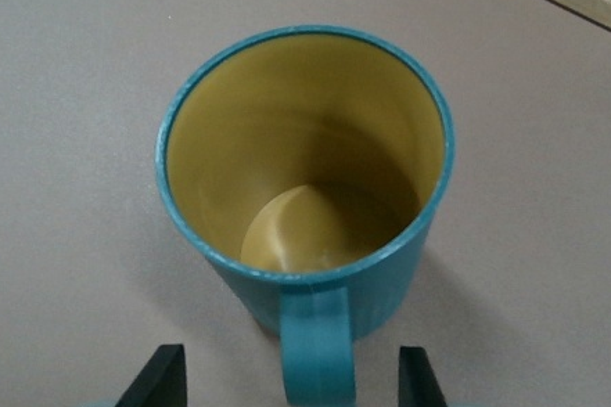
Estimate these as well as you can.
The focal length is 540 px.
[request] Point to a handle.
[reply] (320, 368)
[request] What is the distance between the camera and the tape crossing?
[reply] This photo doesn't show any tape crossing.
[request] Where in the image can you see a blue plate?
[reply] I don't see any blue plate in this image.
